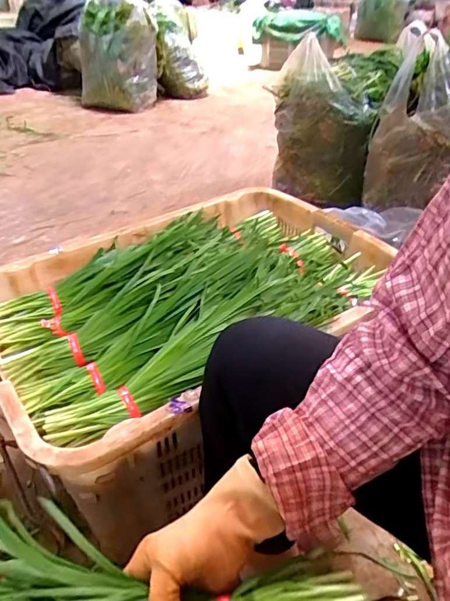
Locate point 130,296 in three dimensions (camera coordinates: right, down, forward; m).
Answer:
(-0.150, -0.006, 0.715)

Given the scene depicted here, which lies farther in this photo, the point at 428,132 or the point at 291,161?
the point at 291,161

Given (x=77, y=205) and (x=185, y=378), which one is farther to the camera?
(x=77, y=205)

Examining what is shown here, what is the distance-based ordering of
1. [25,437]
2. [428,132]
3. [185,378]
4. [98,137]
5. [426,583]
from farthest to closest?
[98,137]
[428,132]
[426,583]
[185,378]
[25,437]

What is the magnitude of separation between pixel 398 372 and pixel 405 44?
1.390 m

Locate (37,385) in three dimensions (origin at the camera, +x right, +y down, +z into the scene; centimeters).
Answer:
(-26.7, 12.1, 64.0)

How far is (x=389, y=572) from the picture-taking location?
70.9 cm

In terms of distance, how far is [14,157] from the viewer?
2091 millimetres

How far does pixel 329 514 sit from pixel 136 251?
54.4cm

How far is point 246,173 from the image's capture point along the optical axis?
6.308 ft

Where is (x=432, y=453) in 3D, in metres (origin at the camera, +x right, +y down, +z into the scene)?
(0.190, 0.140, 0.412)

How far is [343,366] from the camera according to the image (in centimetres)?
39.7

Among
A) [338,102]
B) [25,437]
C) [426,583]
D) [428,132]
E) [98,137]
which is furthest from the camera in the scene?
[98,137]

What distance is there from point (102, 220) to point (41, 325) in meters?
1.028

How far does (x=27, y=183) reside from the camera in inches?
73.60

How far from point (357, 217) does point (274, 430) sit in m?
0.863

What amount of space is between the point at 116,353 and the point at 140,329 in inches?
1.88

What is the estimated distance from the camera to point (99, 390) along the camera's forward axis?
63.3 cm

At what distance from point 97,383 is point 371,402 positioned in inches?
15.87

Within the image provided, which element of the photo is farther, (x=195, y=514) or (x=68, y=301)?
(x=68, y=301)

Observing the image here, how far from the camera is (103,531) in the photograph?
62.9cm

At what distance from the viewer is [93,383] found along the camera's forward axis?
2.088 ft

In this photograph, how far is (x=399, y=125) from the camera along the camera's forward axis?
1.082 m
